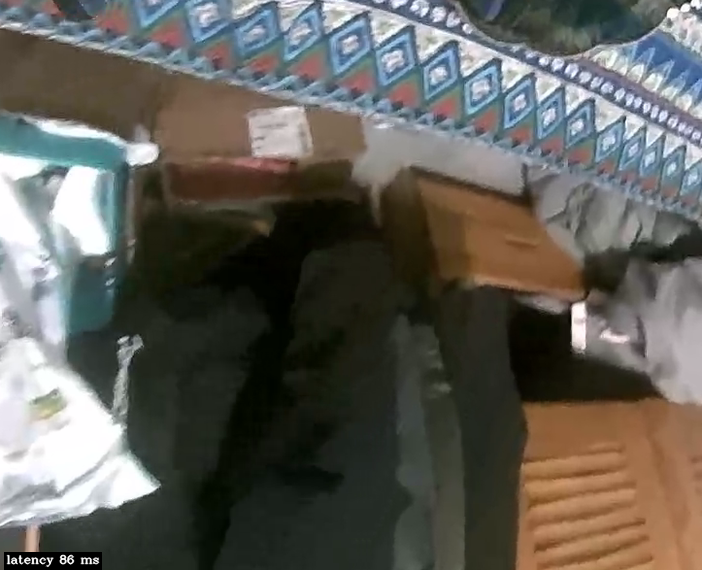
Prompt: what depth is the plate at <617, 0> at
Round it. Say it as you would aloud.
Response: Fourteen inches

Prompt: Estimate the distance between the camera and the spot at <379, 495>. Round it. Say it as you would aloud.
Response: Twenty-one inches

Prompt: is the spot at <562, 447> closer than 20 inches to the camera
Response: No

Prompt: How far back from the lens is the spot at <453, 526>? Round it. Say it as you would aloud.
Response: Twenty-three inches

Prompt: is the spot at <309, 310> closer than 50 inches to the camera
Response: Yes

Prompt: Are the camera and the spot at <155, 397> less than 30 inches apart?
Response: Yes

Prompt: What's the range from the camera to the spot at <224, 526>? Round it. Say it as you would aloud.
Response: Twenty-one inches

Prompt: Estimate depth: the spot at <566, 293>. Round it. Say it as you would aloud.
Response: Forty inches

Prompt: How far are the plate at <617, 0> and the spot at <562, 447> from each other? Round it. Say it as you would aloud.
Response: Twenty-five inches

